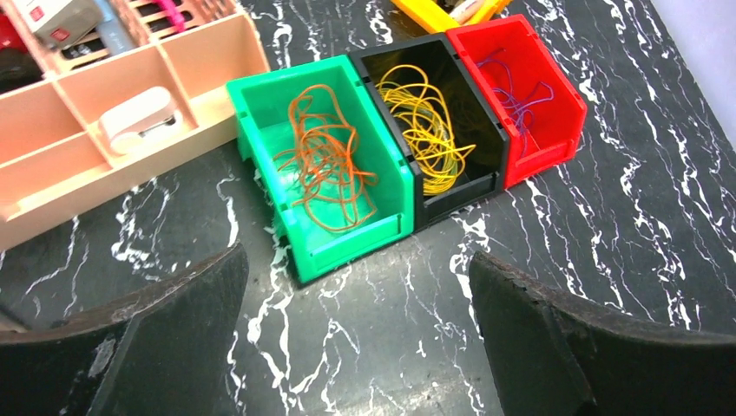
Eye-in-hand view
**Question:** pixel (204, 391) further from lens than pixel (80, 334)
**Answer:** yes

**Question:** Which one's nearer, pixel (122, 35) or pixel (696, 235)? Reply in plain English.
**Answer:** Pixel (122, 35) is closer to the camera.

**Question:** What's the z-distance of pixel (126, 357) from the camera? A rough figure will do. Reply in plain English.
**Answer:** The camera is 74 millimetres from pixel (126, 357).

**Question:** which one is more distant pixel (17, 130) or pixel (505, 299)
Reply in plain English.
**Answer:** Pixel (17, 130) is further away.

